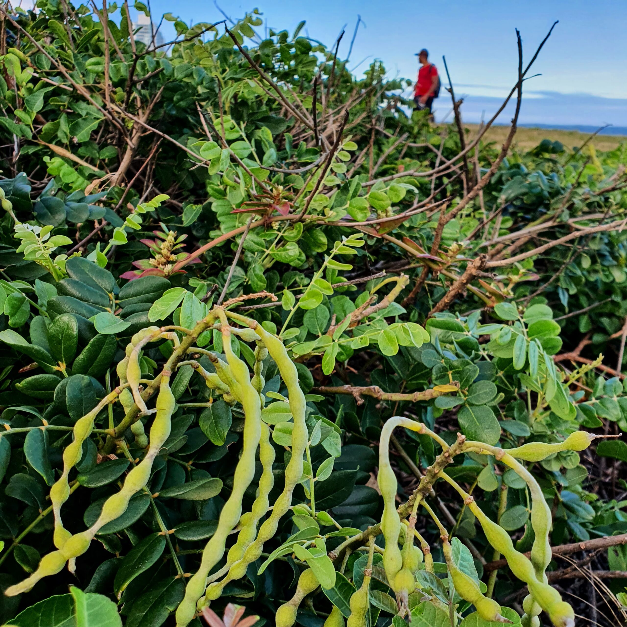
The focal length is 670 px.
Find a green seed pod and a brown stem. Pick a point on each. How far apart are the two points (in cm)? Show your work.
Green seed pod: at (290, 469), depth ≈ 26.6 cm
Brown stem: at (379, 393), depth ≈ 40.3 cm
Offset across the image ≈ 5.1 cm
Depth offset = 40.3 - 26.6 = 13.7 cm
Total distance = √(offset across the image² + depth offset²) = √(5.1² + 13.7²) = 14.6 cm
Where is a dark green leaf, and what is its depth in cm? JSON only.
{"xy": [194, 489], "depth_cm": 30.7}
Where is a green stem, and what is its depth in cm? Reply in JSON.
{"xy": [157, 380], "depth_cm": 27.9}
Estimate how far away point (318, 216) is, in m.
0.449
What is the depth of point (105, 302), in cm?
35.8
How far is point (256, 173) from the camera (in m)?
0.461
